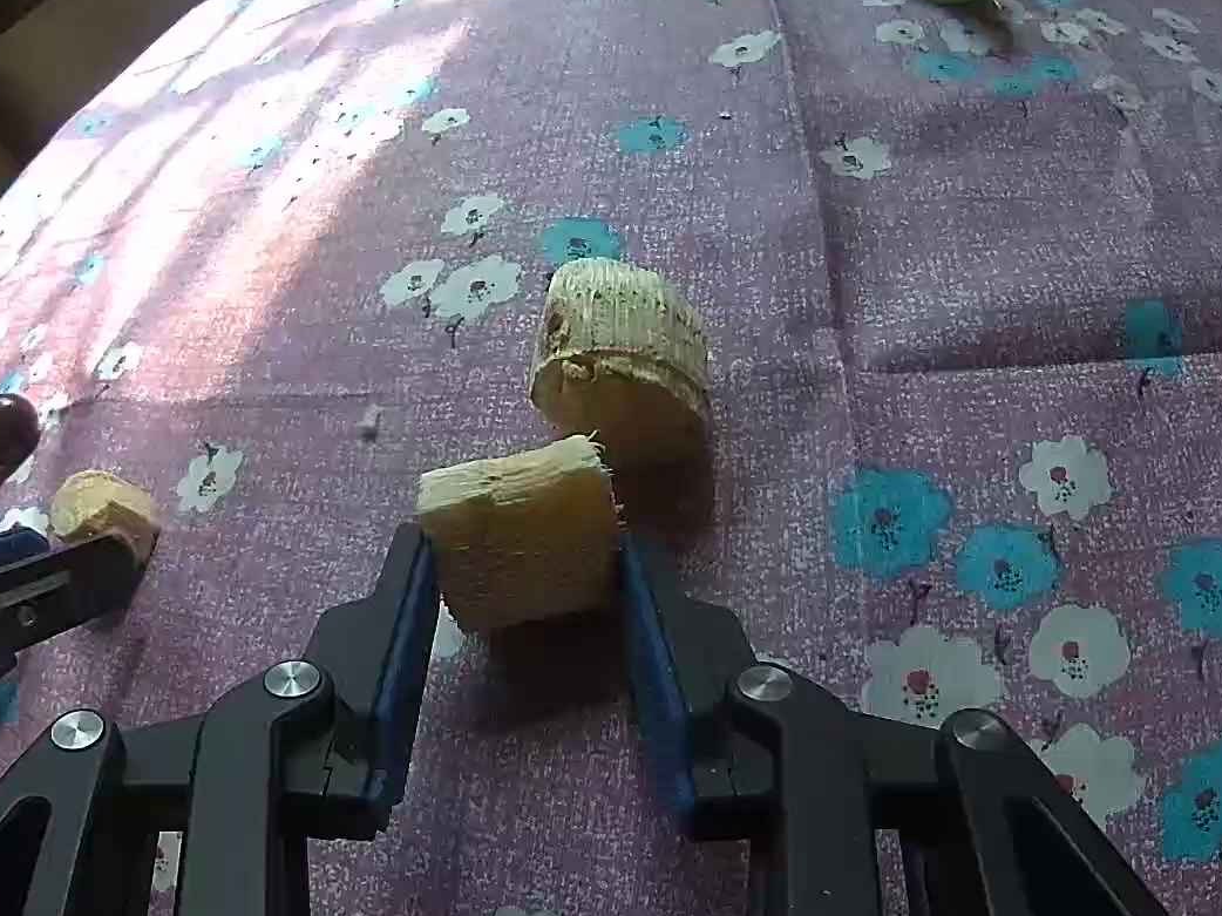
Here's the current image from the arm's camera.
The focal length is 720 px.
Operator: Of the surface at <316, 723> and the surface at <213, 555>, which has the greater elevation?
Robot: The surface at <316, 723> is higher.
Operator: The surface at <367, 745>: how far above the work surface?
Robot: It's 5.6 cm up.
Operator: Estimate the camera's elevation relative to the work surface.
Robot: The camera is at 12.8 cm.
